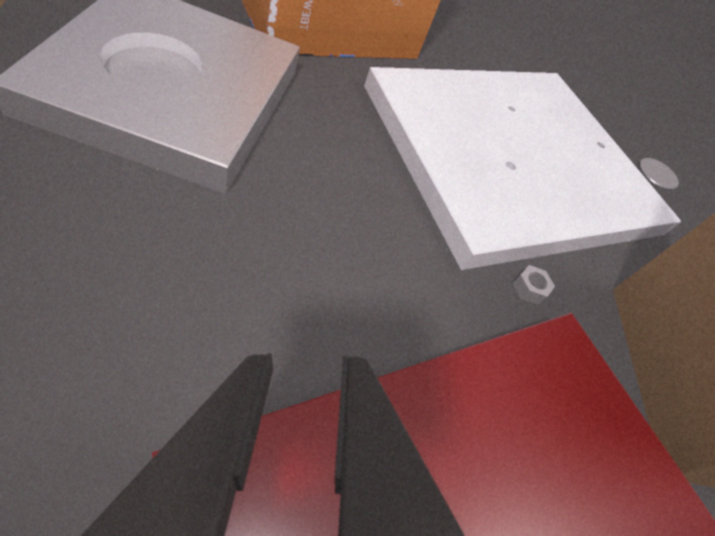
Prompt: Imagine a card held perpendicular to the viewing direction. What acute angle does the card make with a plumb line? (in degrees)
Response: 52

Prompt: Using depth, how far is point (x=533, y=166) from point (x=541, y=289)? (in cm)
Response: 7

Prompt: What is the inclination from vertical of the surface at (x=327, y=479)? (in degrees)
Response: 90

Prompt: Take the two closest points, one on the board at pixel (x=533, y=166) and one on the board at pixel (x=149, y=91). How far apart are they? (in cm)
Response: 4

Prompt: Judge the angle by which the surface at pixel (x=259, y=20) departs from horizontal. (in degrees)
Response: 90

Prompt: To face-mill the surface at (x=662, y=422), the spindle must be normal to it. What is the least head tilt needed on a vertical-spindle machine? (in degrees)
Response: 90

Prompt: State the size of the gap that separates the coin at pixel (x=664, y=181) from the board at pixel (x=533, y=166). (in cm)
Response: 2

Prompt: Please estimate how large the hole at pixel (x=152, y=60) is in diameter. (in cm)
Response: 4

